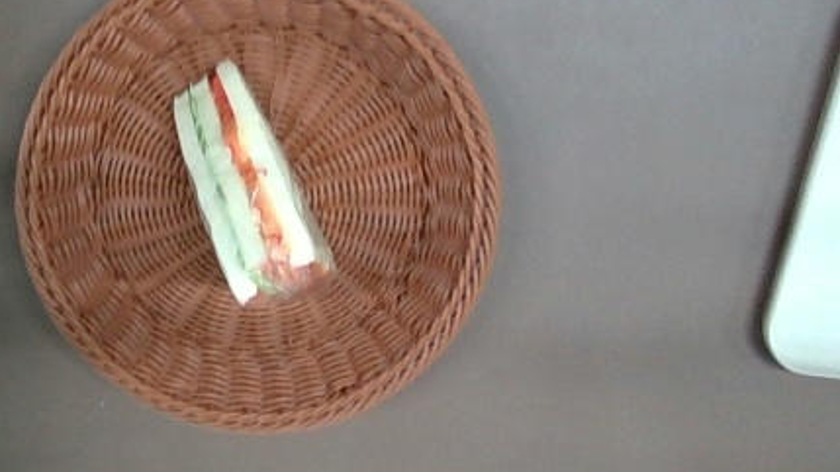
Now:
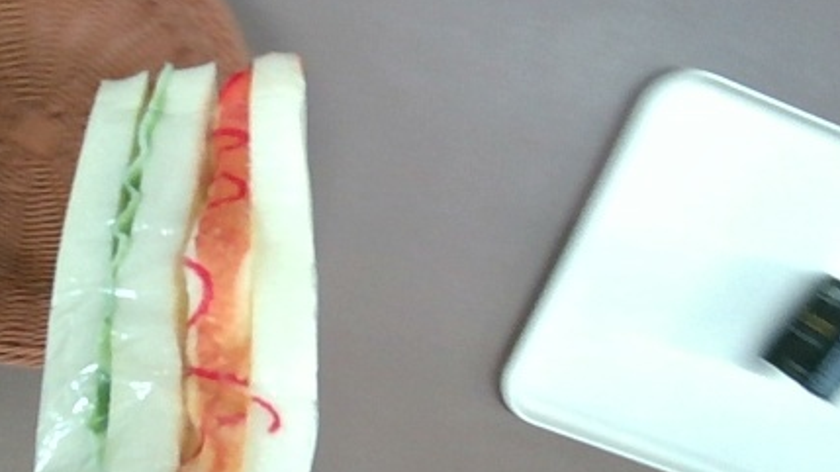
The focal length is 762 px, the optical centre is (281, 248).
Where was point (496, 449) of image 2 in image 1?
[768, 409]
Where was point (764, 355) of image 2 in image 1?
out of view
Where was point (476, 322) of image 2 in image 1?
[722, 283]
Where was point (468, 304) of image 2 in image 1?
[710, 267]
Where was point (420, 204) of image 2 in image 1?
[641, 179]
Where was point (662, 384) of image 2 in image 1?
out of view
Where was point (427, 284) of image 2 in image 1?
[664, 257]
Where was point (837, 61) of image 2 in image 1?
out of view
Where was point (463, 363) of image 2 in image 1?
[716, 328]
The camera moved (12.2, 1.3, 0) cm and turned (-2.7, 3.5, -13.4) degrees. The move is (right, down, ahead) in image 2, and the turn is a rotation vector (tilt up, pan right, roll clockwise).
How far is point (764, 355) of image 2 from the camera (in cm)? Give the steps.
Same point in image 1: out of view, so can't triangulate
Estimated depth ~ 53.9 cm
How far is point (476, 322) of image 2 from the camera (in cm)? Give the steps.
Same point in image 1: (722, 283)
Lens distortion: small
Without the rotation = (722, 283) rotated by (2.7, -3.5, 13.4) degrees = (646, 339)
Shift in x = 646 - 476 = 170 px
Pixels from centre = 646 - 281 = 365 px
Depth = (focal length * move right - pixels from centre * move ahead) / shift = (762 * 12.2 - 365 * 0) / 170 = (9296.4 - 0) / 170 = 9296.4 / 170 = 54.7 cm
